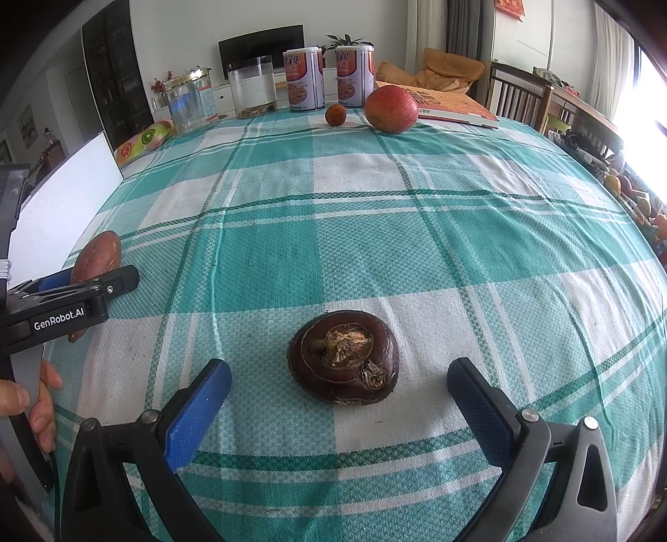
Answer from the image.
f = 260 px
Cropping away the lower part of the picture bit by bit, which of the orange book or the dark fruit at (344, 356) is the last to remain?
a: the dark fruit b: the orange book
Answer: b
Where would you grab the orange book, its left or right side, to pull it in toward the middle of the image?
a: left b: right
Answer: a
If a photographer sorted just the red apple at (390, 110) and the dark fruit at (344, 356) into near and far layers, would the red apple go in the background or the foreground?
a: the foreground b: the background
Answer: b
